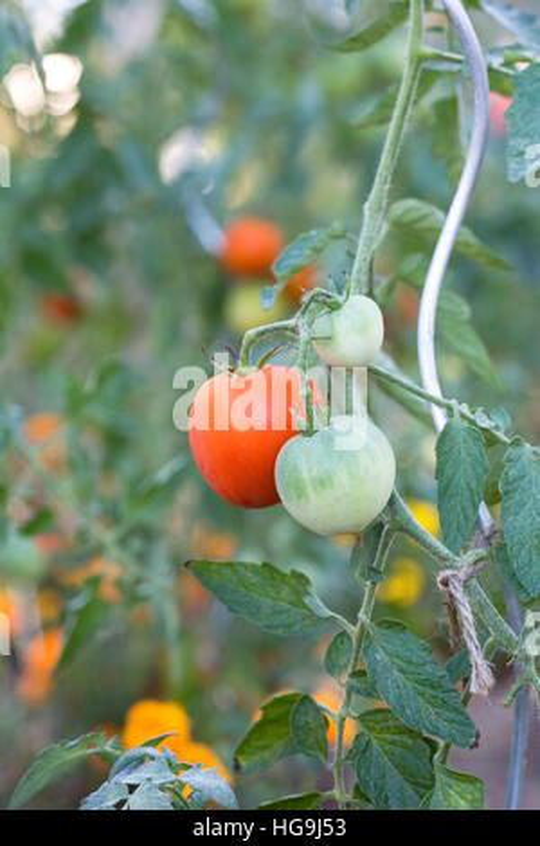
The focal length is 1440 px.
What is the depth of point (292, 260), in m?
0.777
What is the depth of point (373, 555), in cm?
71.6
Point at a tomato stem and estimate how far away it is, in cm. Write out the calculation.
Position in the image: (355, 659)
Edges: (337, 800), (387, 526)
Size in the image = sqrt((387 - 337)**2 + (800 - 526)**2) = 279 px
Physical size ~ 13.7 cm
Distance = focal length * physical size / size in the image = 1440 * 13.7 / 279 = 70.7 cm
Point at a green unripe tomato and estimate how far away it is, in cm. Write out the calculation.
Position in the image: (337, 476)
Edges: (288, 512), (387, 441)
Size in the image = sqrt((387 - 288)**2 + (512 - 441)**2) = 122 px
Physical size ~ 5.5 cm
Distance = focal length * physical size / size in the image = 1440 * 5.5 / 122 = 64.9 cm
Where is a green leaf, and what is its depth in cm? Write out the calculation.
Position in the image: (265, 596)
Edges: (189, 564), (328, 621)
Size in the image = sqrt((328 - 189)**2 + (621 - 564)**2) = 150 px
Physical size ~ 7.7 cm
Distance = focal length * physical size / size in the image = 1440 * 7.7 / 150 = 73.9 cm
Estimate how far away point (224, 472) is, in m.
0.726
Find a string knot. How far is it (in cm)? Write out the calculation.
Position in the image: (467, 623)
Edges: (452, 569), (483, 695)
Size in the image = sqrt((483 - 452)**2 + (695 - 569)**2) = 130 px
Physical size ~ 5.9 cm
Distance = focal length * physical size / size in the image = 1440 * 5.9 / 130 = 65.4 cm
